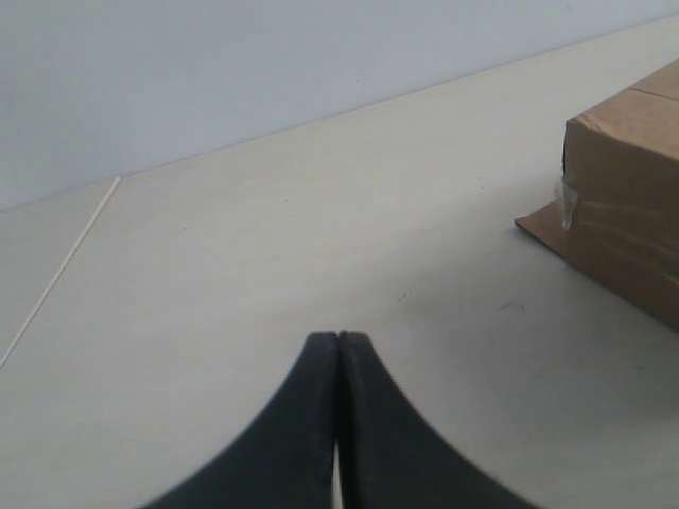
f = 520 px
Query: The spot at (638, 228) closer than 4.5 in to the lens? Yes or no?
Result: No.
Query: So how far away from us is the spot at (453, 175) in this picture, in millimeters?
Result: 471
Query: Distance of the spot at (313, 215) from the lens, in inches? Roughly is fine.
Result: 19
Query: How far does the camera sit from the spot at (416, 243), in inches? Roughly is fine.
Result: 16
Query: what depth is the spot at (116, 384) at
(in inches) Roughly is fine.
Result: 15
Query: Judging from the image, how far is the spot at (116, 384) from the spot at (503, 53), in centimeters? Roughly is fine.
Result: 54
